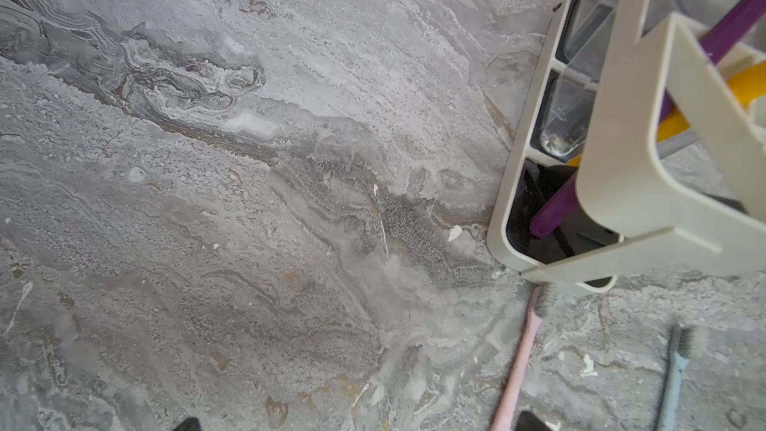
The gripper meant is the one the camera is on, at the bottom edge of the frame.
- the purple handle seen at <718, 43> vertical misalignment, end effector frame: 100 millimetres up
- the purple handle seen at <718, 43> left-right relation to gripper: right
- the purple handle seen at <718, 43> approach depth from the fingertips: 76 millimetres
